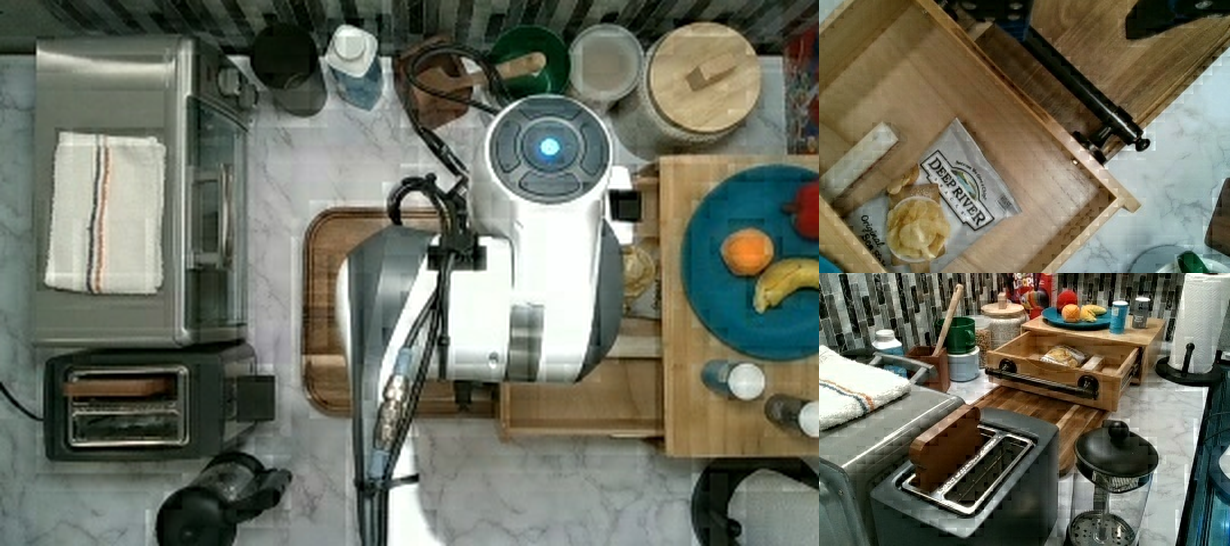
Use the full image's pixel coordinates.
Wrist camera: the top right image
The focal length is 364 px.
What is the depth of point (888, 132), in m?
0.42
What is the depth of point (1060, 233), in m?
0.41
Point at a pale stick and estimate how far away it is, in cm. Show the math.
Position in the image: (856, 161)
Edges: (848, 151), (866, 170)
Apparent size = sqrt((866 - 848)**2 + (170 - 151)**2) = 26 px
True size ~ 3.0 cm
Depth = focal length * true size / apparent size = 364 * 3.0 / 26 = 42.0 cm
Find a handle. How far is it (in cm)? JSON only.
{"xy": [1079, 91], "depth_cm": 37.8}
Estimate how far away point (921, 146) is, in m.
0.45
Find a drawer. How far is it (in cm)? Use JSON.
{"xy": [927, 73], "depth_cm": 45.3}
